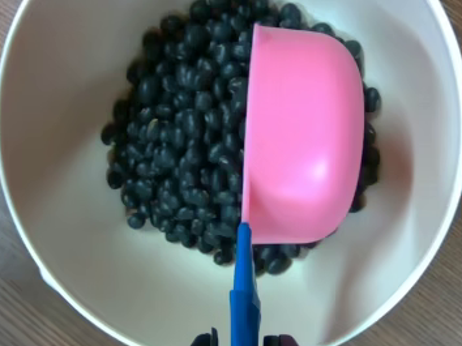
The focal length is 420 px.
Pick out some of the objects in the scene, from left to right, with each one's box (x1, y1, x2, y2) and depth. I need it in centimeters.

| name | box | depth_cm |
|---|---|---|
| black bean | [107, 170, 125, 189] | 20.9 |
| black bean | [137, 74, 162, 104] | 19.5 |
| black bean | [161, 14, 184, 37] | 19.1 |
| black bean | [174, 90, 193, 110] | 19.0 |
| black bean | [184, 24, 210, 52] | 18.7 |
| black bean | [194, 91, 213, 112] | 18.4 |
| black bean | [211, 21, 234, 43] | 18.4 |
| black bean | [211, 43, 231, 67] | 18.4 |
| black bean | [214, 247, 234, 265] | 20.6 |
| black bean | [266, 256, 291, 275] | 20.6 |
| black bean | [279, 3, 301, 24] | 18.2 |
| black bean | [364, 87, 381, 112] | 18.5 |

